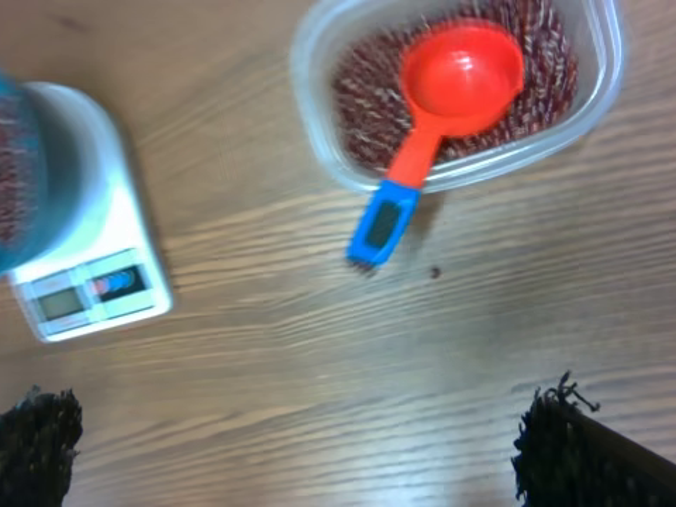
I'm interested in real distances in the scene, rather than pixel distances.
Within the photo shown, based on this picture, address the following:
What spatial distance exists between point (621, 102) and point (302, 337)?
0.878 ft

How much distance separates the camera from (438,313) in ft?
1.095

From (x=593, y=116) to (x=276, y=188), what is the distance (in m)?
0.213

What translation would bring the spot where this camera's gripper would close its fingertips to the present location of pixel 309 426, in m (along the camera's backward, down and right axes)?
(-0.279, 0.107, -0.017)

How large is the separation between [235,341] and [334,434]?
4.35 inches

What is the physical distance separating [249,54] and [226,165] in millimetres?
87

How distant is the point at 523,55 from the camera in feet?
0.865

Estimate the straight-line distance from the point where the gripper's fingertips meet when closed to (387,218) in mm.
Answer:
164

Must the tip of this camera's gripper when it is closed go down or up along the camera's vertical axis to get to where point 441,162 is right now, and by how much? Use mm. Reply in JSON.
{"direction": "up", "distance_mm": 85}

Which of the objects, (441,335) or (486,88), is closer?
(486,88)

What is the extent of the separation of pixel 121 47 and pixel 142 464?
38.4cm

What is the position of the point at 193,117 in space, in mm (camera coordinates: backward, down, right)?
(-365, -111, -118)

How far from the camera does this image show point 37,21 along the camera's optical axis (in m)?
0.395

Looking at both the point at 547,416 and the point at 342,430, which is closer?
the point at 547,416

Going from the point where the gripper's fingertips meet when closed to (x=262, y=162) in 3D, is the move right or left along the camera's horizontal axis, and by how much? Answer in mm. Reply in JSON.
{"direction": "left", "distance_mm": 52}

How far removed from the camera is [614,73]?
0.223 metres

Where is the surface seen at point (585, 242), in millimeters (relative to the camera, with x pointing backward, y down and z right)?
(-303, -7, 157)

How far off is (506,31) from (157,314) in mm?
332

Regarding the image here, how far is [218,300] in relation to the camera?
0.381 meters

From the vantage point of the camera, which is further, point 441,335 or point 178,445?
point 178,445

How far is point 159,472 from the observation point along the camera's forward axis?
0.423 meters

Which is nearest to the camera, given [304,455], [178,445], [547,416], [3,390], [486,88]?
[547,416]

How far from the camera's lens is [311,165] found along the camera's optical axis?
345mm

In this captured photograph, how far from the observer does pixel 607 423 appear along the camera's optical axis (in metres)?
0.313

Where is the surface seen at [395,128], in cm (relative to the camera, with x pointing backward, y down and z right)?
(-28.7, -7.7, 3.5)

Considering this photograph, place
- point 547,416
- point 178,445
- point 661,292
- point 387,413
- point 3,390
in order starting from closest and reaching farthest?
point 547,416 < point 661,292 < point 387,413 < point 178,445 < point 3,390

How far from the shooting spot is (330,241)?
34.8 cm
